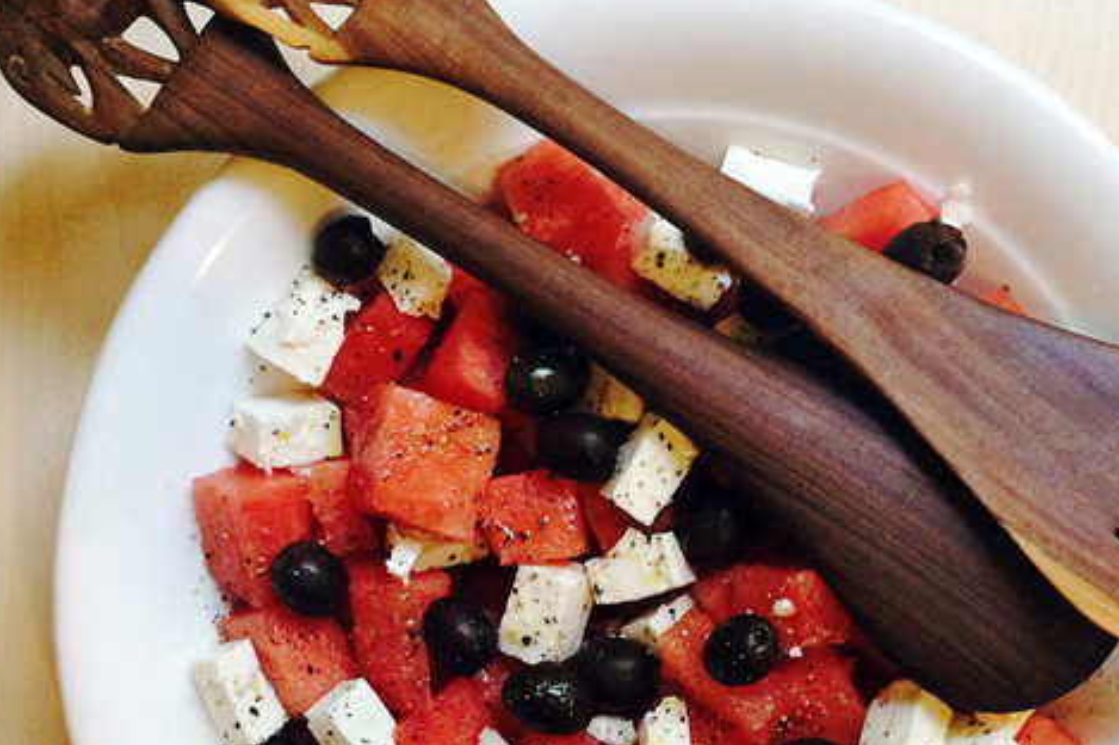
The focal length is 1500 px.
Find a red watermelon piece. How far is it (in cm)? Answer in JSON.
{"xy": [249, 526], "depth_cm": 34.9}
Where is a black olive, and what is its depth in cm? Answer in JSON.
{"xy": [549, 698], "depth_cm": 34.5}
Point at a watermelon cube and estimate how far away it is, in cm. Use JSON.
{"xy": [423, 462], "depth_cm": 35.0}
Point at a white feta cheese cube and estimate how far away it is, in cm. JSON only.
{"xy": [900, 741], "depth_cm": 34.2}
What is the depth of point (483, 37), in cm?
33.3
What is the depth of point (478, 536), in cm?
36.2
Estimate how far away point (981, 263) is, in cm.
36.1
